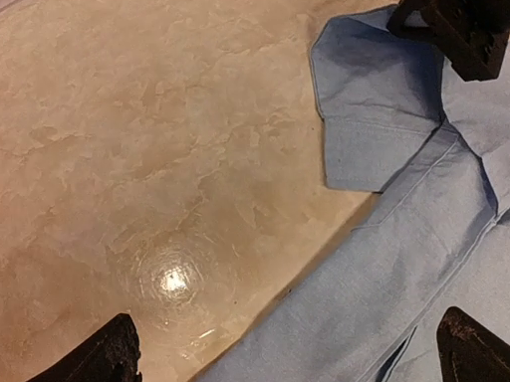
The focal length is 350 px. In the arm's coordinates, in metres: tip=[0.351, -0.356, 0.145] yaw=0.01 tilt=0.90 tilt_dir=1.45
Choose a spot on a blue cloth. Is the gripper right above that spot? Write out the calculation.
Blue cloth: at (482, 225)
Going straight down, the gripper lands at: (252, 322)
Gap right in the image: about 0.171 m
Gap up in the image: about 0.058 m
Image right, in the arm's axes = (cos(yaw), sin(yaw)) = (cos(0.01), sin(0.01)) = (1.000, 0.010)
Image up, in the arm's axes = (-sin(yaw), cos(yaw)) = (-0.010, 1.000)
Move = gap right * image right + gap up * image up = 0.171 * (1.000, 0.010) + 0.058 * (-0.010, 1.000) = (0.170, 0.060) m
Target = tip + move = (0.351, -0.356) + (0.170, 0.060) = (0.521, -0.296) m
Distance to move = sqrt(0.170^2 + 0.060^2) = 0.180 m
Lined up (within 0.02 m)? 0.180 >= 0.02, so no
